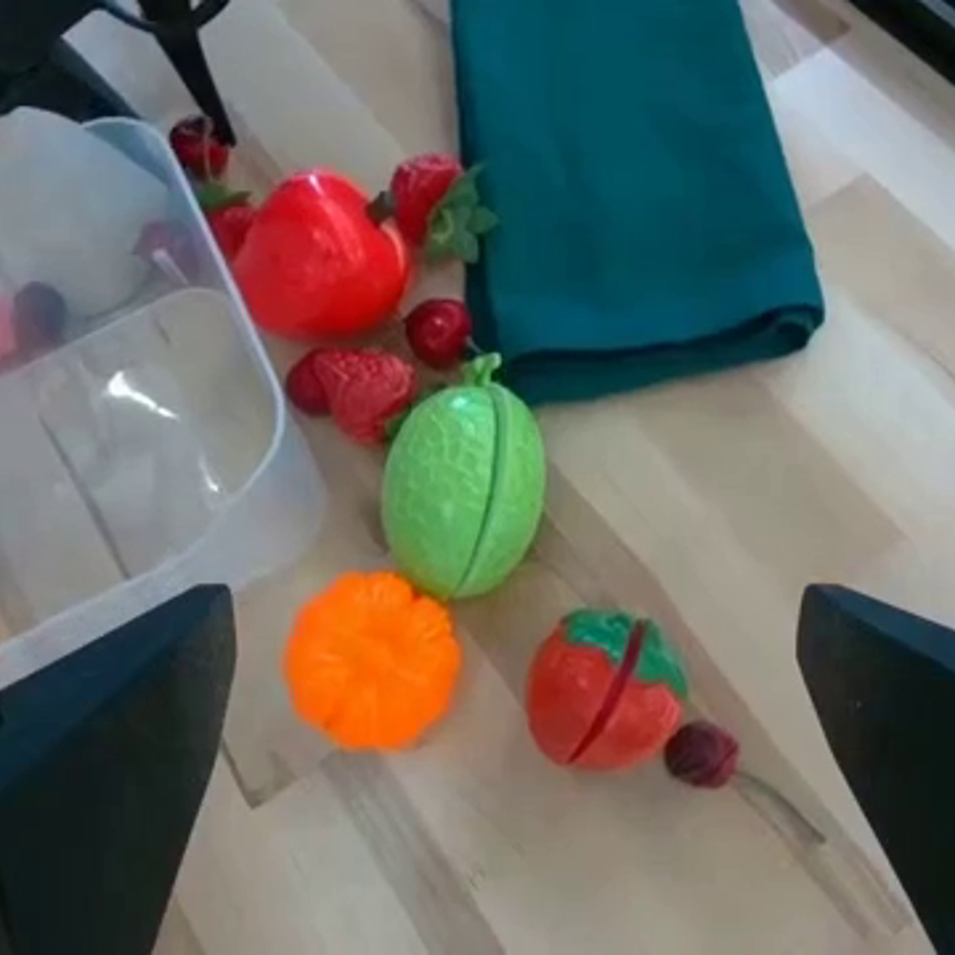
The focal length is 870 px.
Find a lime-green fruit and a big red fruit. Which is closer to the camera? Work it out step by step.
Lime-green fruit: at (468, 460), depth: about 25.5 cm
Big red fruit: at (608, 685), depth: about 23.1 cm
Compare the depths: 23.1 < 25.5
Closer: big red fruit
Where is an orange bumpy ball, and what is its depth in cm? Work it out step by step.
Pixel: (372, 648)
Edge pixels: (285, 660), (460, 660)
Span in the image = 460 - 285 = 175 px
Real span: about 5.1 cm
Distance = focal length * real span / span in the image = 870 * 5.1 / 175 = 25.4 cm
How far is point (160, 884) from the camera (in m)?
0.084
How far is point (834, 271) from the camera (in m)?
0.309
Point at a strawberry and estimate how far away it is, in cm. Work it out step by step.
Pixel: (367, 375)
Edge pixels: (364, 351), (364, 441)
Span in the image = 441 - 351 = 90 px
Real span: about 3.0 cm
Distance = focal length * real span / span in the image = 870 * 3.0 / 90 = 29.0 cm
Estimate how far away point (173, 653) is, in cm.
8.5
